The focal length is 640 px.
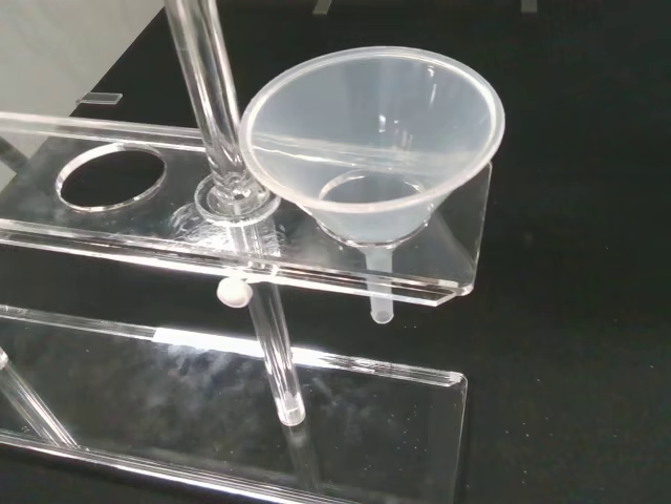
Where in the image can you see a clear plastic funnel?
[373,135]

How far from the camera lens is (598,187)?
0.516 m

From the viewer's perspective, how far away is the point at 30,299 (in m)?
0.475

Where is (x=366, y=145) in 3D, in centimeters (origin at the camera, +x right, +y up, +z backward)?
(1.1, 4.3, -25.3)

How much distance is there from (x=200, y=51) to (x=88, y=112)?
509 millimetres

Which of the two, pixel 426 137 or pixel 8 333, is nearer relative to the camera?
pixel 426 137

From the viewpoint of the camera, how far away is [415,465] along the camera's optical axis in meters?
0.357

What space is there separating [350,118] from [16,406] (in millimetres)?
300

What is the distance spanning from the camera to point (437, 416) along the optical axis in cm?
37.8

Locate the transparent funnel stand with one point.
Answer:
[105, 232]

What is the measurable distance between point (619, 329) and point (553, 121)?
0.786ft

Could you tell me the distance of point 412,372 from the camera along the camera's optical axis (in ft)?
1.319

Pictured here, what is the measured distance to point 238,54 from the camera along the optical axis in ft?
2.379

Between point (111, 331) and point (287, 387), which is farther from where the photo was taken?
point (111, 331)

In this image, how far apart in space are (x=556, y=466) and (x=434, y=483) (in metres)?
0.067

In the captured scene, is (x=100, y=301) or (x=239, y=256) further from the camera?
(x=100, y=301)

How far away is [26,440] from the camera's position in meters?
0.389

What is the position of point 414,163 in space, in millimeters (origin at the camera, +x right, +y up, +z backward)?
(29, 34, -243)

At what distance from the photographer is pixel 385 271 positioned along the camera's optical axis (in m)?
0.221
